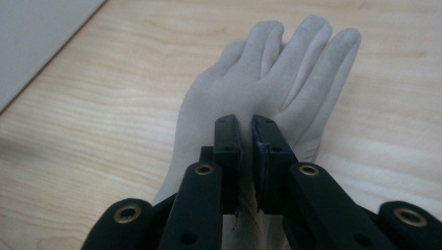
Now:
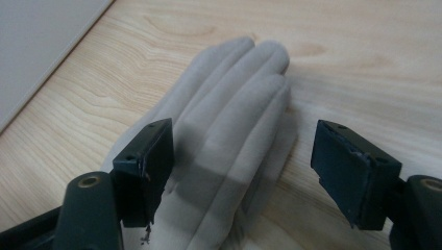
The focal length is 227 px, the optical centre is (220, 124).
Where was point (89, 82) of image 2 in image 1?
[97, 78]
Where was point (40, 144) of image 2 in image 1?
[47, 143]
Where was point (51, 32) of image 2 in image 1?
[41, 29]
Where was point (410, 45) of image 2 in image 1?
[372, 35]
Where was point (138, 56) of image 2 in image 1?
[152, 52]
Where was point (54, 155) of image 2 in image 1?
[75, 150]
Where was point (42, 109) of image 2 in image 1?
[36, 110]
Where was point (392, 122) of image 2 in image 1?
[380, 78]
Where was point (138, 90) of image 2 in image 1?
[164, 79]
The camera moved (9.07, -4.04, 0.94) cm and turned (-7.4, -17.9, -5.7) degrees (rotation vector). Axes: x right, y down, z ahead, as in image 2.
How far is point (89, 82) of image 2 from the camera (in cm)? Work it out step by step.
Match in image 1: (97, 78)
Lens distortion: small
Corrected for the turn = (97, 78) rotated by (7.4, 17.9, 5.7) degrees = (181, 45)
Shift in x = 181 − 89 = 92 px
Pixels from centre = 181 − 220 = -39 px
Depth = (focal length × move right − pixels from centre × move ahead) ÷ shift = (227 × 9.07 − (-39) × 0.94) ÷ 92 = (2058.89 − (-36.66)) ÷ 92 = 2095.55 ÷ 92 = 22.8 cm
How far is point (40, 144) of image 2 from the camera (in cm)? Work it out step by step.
Match in image 1: (47, 143)
Lens distortion: small
Corrected for the turn = (47, 143) rotated by (7.4, 17.9, 5.7) degrees = (140, 101)
Shift in x = 140 − 40 = 100 px
Pixels from centre = 140 − 220 = -80 px
Depth = (focal length × move right − pixels from centre × move ahead) ÷ shift = (227 × 9.07 − (-80) × 0.94) ÷ 100 = (2058.89 − (-75.2)) ÷ 100 = 2134.09 ÷ 100 = 21.3 cm
